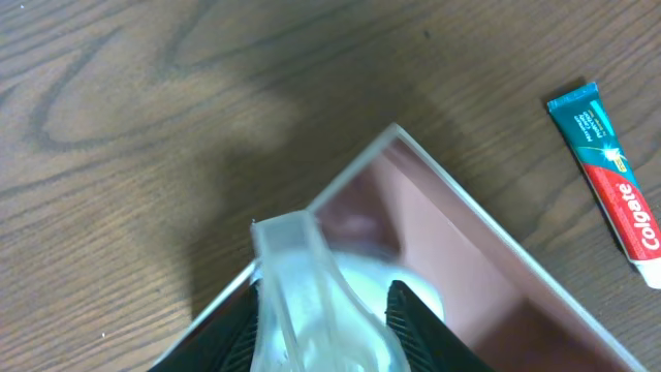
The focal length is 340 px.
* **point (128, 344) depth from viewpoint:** 9.7 inches
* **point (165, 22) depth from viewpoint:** 9.4 inches
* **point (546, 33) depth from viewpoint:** 9.3 inches
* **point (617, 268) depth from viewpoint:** 9.4 inches
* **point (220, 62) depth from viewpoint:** 9.4 inches
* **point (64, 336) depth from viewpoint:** 9.7 inches
